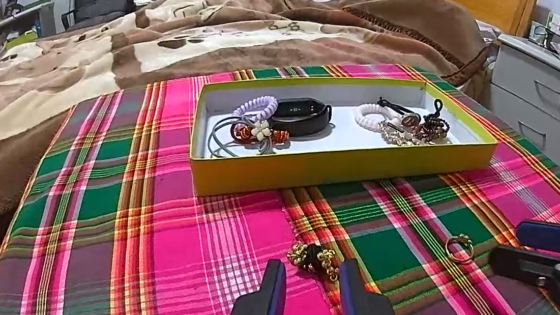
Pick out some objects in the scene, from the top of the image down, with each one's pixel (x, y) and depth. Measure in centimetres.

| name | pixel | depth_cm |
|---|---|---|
| purple spiral hair tie | [264, 107] | 31.3 |
| white beaded bracelet | [364, 113] | 34.7 |
| black smart band | [304, 117] | 32.7 |
| yellow box | [348, 152] | 23.3 |
| gold ring | [465, 241] | 21.0 |
| gold beaded hair tie | [313, 257] | 18.1 |

